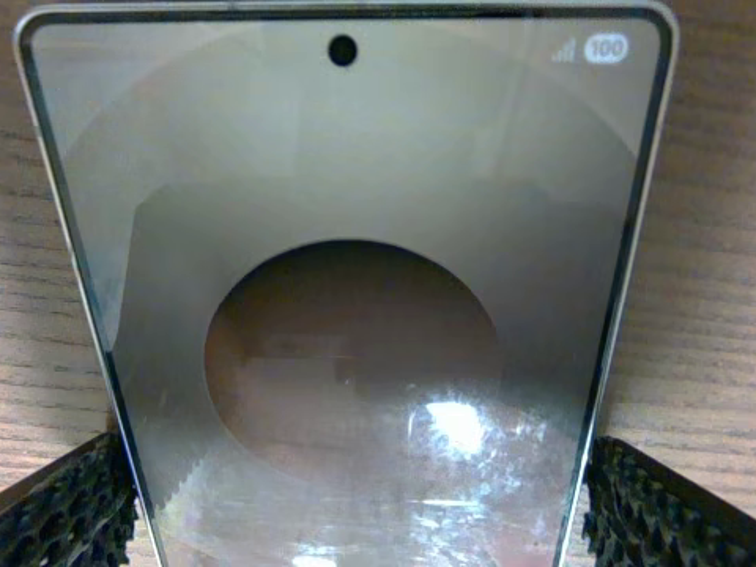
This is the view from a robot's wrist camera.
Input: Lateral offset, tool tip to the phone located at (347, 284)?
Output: 0.3 centimeters left
